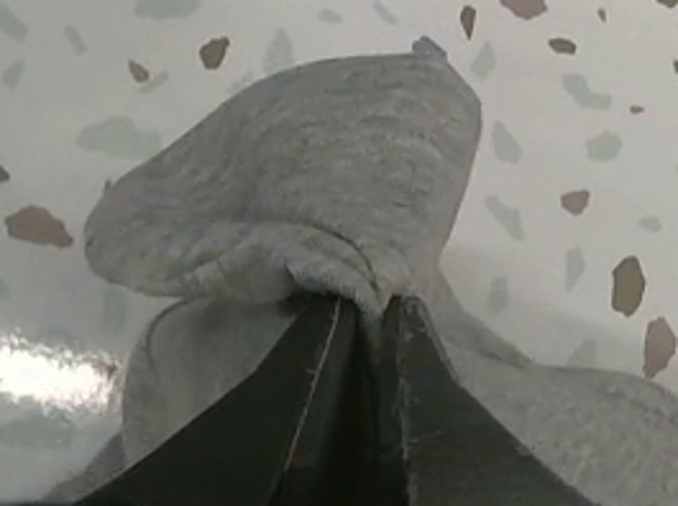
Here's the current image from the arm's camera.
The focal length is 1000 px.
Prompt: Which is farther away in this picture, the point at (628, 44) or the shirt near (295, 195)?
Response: point at (628, 44)

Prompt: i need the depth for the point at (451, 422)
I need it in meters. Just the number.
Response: 0.096

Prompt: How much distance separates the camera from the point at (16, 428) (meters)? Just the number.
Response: 0.307

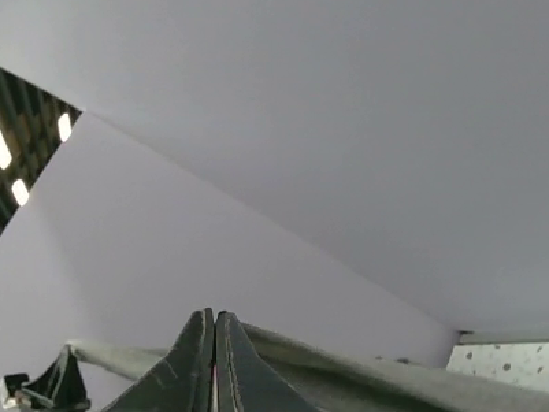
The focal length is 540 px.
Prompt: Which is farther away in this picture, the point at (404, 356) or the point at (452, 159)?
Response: point at (404, 356)

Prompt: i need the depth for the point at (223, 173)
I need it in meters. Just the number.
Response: 1.037

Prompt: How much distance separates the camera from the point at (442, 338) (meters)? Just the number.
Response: 1.193

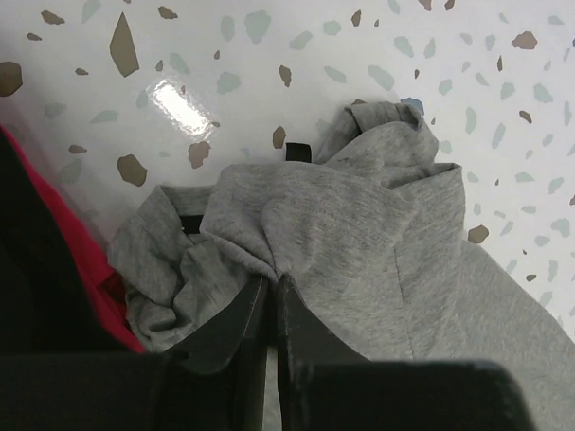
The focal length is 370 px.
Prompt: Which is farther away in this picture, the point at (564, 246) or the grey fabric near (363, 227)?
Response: point at (564, 246)

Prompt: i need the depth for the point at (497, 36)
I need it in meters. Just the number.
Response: 0.260

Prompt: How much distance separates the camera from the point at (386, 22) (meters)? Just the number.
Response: 0.239

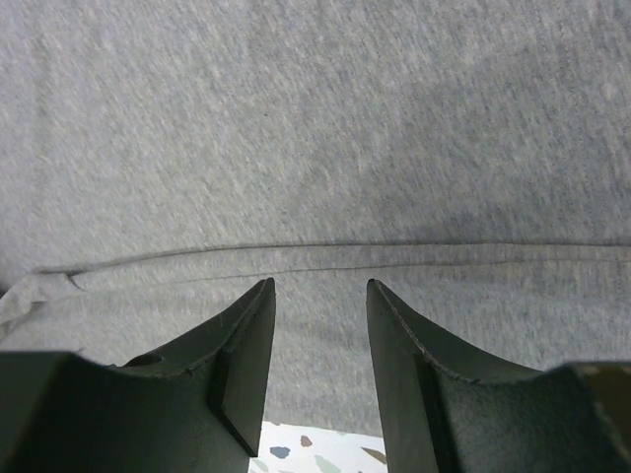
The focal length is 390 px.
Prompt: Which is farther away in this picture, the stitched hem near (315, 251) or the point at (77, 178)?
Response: point at (77, 178)

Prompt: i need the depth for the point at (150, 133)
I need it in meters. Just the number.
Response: 0.211

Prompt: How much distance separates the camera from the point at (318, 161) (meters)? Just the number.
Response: 0.176

